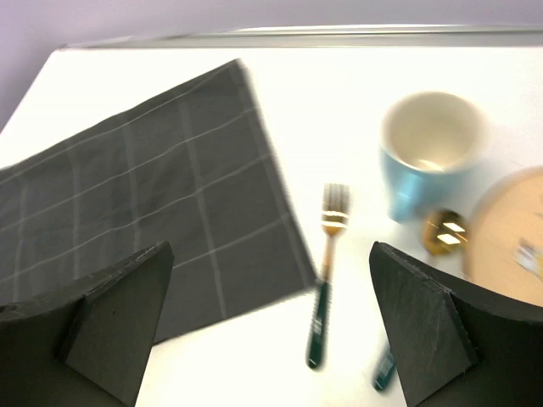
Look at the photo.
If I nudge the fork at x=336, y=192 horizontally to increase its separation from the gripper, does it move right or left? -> right
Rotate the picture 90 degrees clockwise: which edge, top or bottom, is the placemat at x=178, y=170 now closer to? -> top
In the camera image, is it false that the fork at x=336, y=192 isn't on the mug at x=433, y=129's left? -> yes
